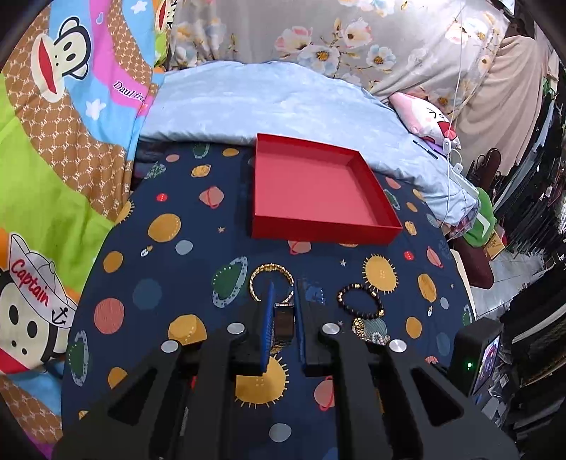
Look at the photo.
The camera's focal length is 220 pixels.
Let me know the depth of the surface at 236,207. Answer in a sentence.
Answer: The distance from the camera to the surface at 236,207 comes out to 346 millimetres.
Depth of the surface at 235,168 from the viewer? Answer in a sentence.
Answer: The surface at 235,168 is at a depth of 411 millimetres.
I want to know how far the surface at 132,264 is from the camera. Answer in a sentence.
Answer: From where the picture was taken, the surface at 132,264 is about 241 millimetres away.
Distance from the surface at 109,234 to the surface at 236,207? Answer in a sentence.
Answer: The straight-line distance between the surface at 236,207 and the surface at 109,234 is 216 millimetres.
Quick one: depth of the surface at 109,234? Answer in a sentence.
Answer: The surface at 109,234 lies at roughly 258 millimetres from the camera.
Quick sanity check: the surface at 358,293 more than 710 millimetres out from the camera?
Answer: no
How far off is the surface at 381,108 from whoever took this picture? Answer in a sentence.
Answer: The camera depth at the surface at 381,108 is 969 millimetres.
